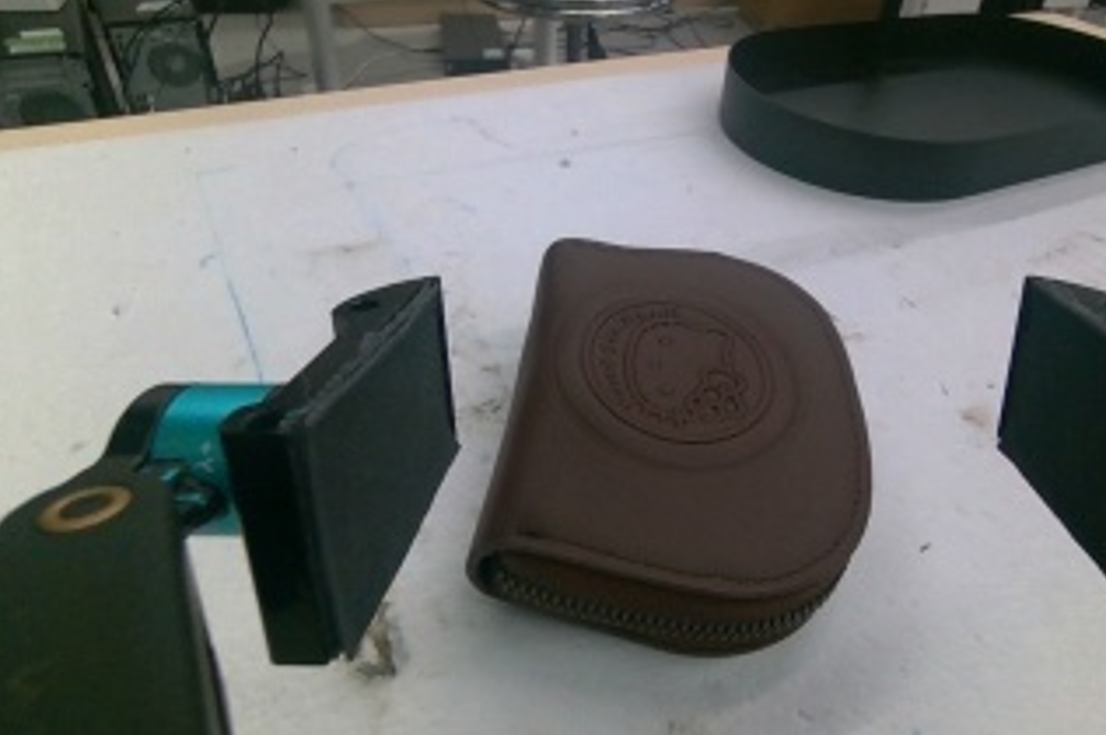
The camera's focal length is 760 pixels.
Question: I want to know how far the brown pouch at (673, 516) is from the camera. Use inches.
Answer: 6.2 inches

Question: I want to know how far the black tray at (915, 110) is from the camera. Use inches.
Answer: 17.5 inches

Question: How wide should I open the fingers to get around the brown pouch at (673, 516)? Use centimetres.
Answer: 8.4 centimetres

